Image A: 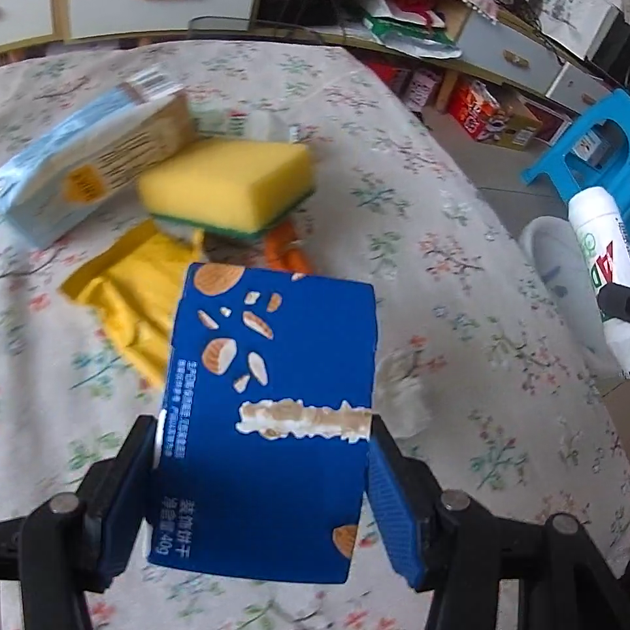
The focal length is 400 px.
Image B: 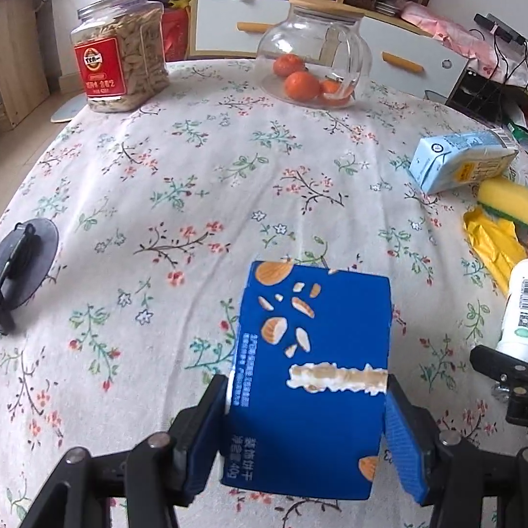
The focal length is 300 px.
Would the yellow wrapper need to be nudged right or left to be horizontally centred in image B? Left.
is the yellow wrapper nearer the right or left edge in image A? Left.
